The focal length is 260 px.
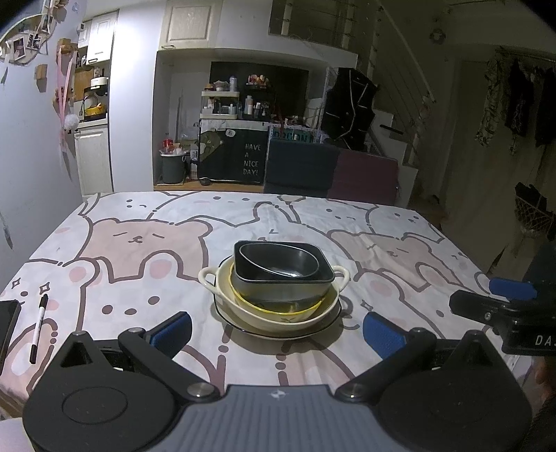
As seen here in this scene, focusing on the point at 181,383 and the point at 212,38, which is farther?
the point at 212,38

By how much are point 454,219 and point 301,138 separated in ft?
6.854

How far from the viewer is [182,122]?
2.166 m

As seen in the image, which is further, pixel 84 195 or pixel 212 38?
pixel 84 195

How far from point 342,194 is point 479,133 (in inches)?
55.55

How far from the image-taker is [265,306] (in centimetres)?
33.2

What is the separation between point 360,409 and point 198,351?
310 millimetres

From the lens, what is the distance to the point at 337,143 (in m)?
2.075

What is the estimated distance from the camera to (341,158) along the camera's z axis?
197.2 cm

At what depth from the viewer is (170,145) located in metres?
2.045

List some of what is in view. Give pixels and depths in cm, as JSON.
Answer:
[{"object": "bear-print tablecloth", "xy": [139, 243], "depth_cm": 50.7}]

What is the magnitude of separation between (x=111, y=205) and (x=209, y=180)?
1.685 m

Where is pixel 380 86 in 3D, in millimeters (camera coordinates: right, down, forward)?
(944, -1519, 1863)

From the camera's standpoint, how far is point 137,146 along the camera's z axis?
186.7cm

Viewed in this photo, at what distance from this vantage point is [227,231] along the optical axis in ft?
1.949

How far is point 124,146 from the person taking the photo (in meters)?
1.840

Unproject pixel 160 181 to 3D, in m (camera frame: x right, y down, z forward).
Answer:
(-1.082, -0.675, 2.177)

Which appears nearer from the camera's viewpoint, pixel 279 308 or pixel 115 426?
pixel 115 426
